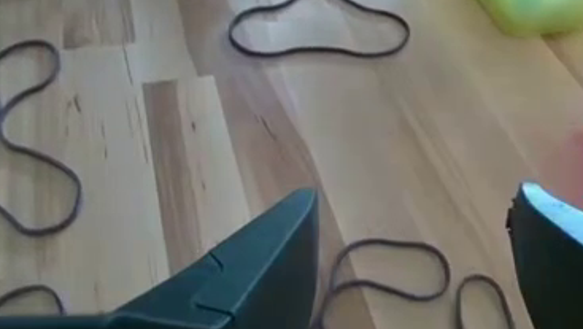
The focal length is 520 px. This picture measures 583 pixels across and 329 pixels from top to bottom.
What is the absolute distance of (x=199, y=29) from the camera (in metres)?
0.371

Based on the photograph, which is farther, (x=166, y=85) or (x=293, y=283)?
(x=166, y=85)

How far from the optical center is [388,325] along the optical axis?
0.254 meters

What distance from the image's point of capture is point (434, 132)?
1.078 ft

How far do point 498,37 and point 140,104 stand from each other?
0.273 metres

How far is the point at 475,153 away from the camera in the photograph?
1.052 ft

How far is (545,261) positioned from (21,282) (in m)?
0.243

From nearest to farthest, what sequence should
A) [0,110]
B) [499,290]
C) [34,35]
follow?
[499,290] → [0,110] → [34,35]

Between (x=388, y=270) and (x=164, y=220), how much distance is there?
11.9cm

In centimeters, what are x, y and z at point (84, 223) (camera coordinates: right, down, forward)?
(-10.1, 2.8, 27.9)

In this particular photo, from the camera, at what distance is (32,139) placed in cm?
30.7

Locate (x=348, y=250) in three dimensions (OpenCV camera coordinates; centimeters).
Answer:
(3.1, 4.5, 27.6)

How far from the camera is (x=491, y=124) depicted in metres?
0.336

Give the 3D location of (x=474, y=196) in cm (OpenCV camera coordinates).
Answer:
(11.0, 1.9, 30.1)

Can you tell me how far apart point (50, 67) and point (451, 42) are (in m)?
0.278

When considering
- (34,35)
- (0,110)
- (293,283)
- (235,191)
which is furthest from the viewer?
(34,35)

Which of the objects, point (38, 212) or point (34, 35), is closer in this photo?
point (38, 212)

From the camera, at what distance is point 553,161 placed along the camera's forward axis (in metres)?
0.320

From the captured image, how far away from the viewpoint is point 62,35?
358 millimetres

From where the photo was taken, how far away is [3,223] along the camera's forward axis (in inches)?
10.89

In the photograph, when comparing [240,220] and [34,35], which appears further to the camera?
[34,35]

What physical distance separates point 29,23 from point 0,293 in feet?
0.621

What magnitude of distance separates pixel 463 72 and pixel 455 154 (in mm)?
81
